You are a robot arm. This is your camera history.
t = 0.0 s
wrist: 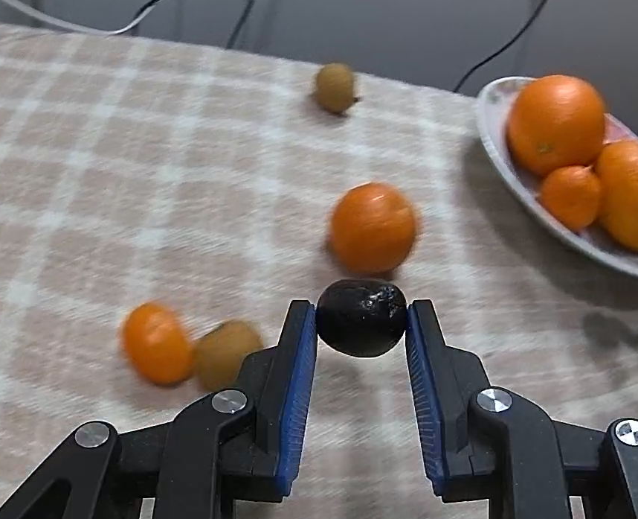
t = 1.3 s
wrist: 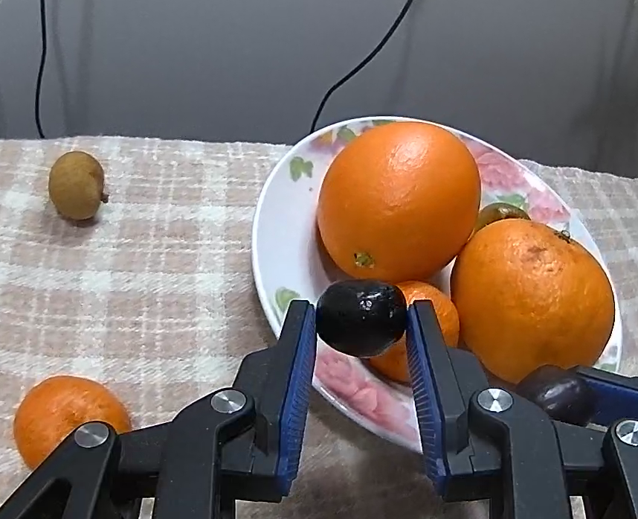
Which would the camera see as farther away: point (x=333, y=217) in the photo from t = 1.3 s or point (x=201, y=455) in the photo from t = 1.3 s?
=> point (x=333, y=217) in the photo from t = 1.3 s
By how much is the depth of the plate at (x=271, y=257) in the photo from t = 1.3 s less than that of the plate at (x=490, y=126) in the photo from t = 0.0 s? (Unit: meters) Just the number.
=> 0.081
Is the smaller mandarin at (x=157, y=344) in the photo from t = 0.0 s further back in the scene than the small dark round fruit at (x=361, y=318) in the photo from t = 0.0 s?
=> yes
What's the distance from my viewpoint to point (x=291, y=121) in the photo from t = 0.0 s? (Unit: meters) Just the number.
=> 0.252
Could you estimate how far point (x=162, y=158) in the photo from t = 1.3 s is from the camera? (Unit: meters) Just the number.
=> 0.224
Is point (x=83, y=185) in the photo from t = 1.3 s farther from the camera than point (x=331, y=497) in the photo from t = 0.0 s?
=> yes
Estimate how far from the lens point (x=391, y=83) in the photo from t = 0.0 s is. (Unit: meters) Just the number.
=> 0.306
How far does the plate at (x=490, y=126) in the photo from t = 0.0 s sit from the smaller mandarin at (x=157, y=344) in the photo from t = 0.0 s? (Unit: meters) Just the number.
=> 0.216
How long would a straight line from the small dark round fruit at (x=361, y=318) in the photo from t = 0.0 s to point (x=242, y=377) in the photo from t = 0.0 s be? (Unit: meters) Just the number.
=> 0.035
